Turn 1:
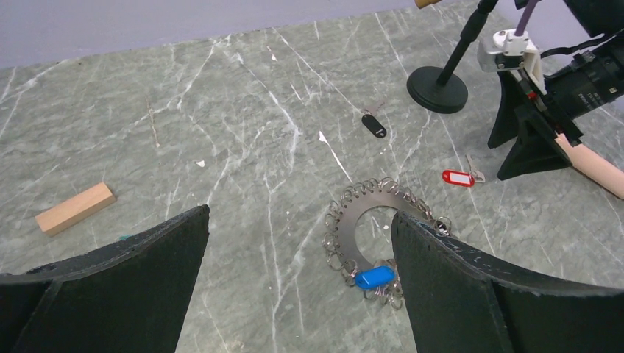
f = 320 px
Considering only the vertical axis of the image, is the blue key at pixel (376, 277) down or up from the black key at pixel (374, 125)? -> down
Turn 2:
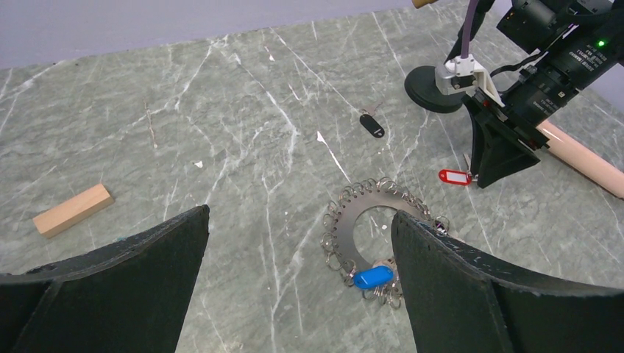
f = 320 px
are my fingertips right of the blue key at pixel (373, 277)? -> No
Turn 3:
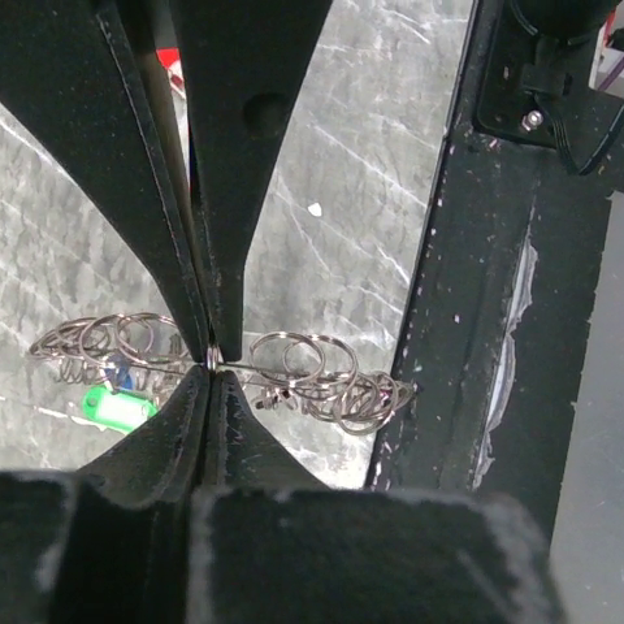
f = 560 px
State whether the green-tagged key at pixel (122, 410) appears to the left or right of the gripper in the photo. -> left
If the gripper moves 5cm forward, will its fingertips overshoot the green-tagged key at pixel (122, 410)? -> No
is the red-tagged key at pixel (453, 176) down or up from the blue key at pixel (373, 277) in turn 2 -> up
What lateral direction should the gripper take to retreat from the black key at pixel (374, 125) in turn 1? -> left
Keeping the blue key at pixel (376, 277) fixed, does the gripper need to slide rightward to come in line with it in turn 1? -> Yes
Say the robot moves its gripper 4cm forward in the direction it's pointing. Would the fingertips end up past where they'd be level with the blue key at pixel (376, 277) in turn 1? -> No
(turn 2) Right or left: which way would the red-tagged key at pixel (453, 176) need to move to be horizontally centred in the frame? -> left
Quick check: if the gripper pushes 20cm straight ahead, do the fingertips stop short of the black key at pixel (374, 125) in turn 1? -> Yes
